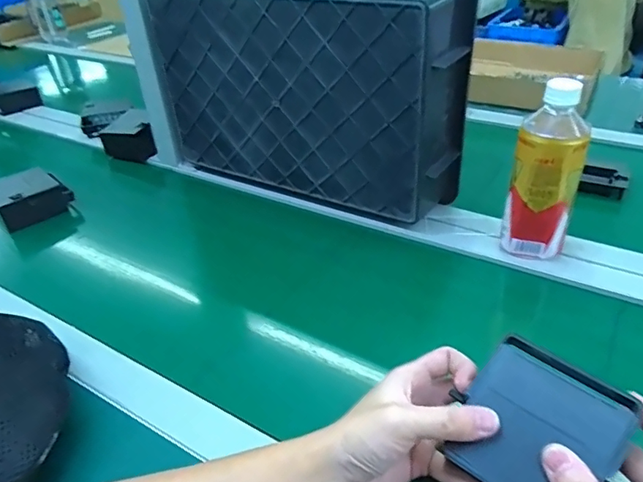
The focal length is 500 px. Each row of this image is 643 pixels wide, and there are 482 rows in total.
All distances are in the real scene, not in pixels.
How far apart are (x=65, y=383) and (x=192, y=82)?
43.7 centimetres

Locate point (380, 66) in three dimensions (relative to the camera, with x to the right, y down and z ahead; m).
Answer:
(0.060, -0.177, 0.514)

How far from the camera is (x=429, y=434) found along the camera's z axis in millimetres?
295

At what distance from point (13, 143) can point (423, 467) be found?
1.084m

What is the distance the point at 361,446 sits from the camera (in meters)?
0.301

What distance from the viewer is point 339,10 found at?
0.511m

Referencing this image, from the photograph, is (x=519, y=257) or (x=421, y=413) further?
(x=519, y=257)

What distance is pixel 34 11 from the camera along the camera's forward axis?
157.3 cm

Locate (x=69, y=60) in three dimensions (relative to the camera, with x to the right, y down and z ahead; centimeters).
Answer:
(-75.0, -53.7, 152.8)

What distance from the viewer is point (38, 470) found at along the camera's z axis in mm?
346

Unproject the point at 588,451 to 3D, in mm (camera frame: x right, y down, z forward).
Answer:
(153, 121, 283)

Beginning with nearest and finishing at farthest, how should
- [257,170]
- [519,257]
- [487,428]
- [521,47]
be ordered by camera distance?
[487,428], [519,257], [257,170], [521,47]

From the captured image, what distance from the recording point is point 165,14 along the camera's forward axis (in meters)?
0.637

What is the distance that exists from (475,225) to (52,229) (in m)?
0.580

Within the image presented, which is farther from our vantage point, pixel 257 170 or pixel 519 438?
pixel 257 170

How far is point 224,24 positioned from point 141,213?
456mm

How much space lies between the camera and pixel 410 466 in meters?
0.341

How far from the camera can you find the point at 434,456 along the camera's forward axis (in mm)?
338

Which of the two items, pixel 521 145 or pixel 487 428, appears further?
pixel 521 145

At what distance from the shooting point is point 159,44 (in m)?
0.681

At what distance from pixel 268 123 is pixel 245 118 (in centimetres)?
3.3

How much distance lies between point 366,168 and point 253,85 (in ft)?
0.560

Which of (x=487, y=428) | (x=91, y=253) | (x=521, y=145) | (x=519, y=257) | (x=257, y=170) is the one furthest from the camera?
(x=91, y=253)
